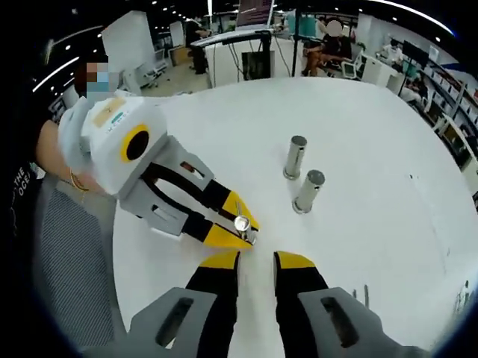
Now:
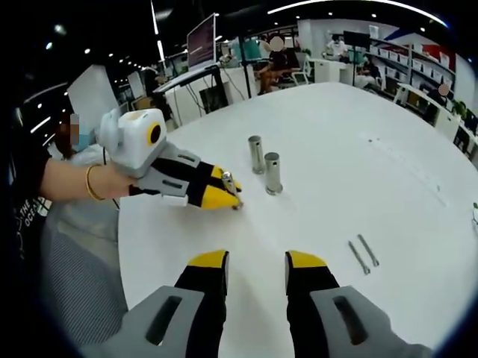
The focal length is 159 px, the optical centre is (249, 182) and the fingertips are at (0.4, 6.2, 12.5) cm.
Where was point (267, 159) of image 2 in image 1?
[310, 180]
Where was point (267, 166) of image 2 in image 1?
[306, 185]
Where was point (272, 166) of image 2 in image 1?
[313, 189]
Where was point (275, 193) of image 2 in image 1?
[302, 212]
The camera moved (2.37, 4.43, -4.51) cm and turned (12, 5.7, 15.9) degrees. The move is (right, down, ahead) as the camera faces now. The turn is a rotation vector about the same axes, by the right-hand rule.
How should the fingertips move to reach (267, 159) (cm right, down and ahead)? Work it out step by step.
In image 1: (310, 180)
Lens distortion: small
Corrected for the turn = (310, 180) rotated by (-12, -5.7, -15.9) degrees = (295, 199)
Disparity in y = 199 − 159 = 40 px
Pixels from centre = 199 − 182 = 17 px
Depth = (focal length × move down − pixels from centre × move ahead) / disparity = (159 × 4.43 − 17 × (-4.51)) / 40 = (704.37 − (-76.67)) / 40 = 781.04 / 40 = 19.5 cm
Right of the camera = (x − centre x) × depth / focal length = (267 − 249) × 19.5 / 159 = 2.2 cm
Down from the camera = (y − centre y) × depth / focal length = (159 − 182) × 19.5 / 159 = -2.8 cm
From the fingertips = (right, down, depth) − fingertips = (2.2, -2.8, 19.5) − (0.4, 6.2, 12.5) = (1.8, -9.0, 7.0) cm
Would the fingertips close on that exact spot? no
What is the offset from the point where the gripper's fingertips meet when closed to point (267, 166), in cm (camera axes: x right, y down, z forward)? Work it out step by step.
In image 1: (306, 185)
Lens distortion: small
Corrected for the turn = (306, 185) rotated by (-12, -5.7, -15.9) degrees = (293, 204)
Disparity in y = 204 − 166 = 38 px
Pixels from centre = 204 − 182 = 22 px
Depth = (focal length × move down − pixels from centre × move ahead) / disparity = (159 × 4.43 − 22 × (-4.51)) / 38 = (704.37 − (-99.22)) / 38 = 803.59 / 38 = 21.1 cm
Right of the camera = (x − centre x) × depth / focal length = (267 − 249) × 21.1 / 159 = 2.4 cm
Down from the camera = (y − centre y) × depth / focal length = (166 − 182) × 21.1 / 159 = -2.1 cm
From the fingertips = (right, down, depth) − fingertips = (2.4, -2.1, 21.1) − (0.4, 6.2, 12.5) = (2.0, -8.3, 8.6) cm
Would the fingertips close on that exact spot? no
